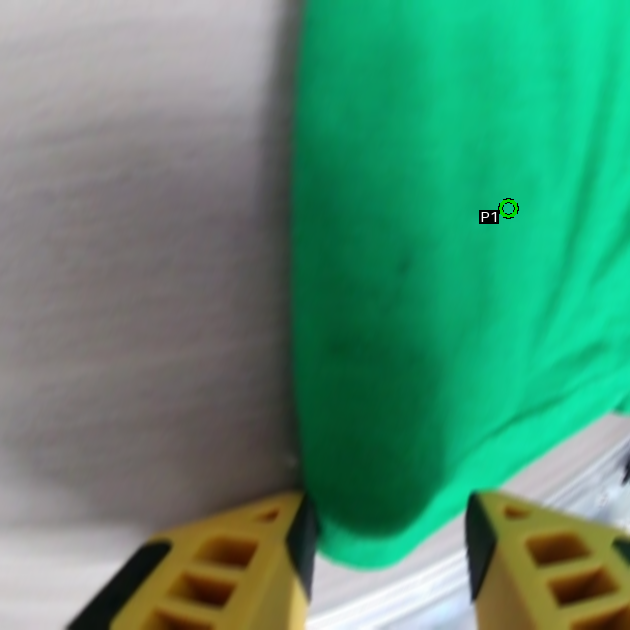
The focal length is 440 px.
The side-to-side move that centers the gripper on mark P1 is 23 mm right.
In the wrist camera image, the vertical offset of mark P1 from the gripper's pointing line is 65 mm up.
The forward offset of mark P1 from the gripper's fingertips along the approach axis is 22 mm.
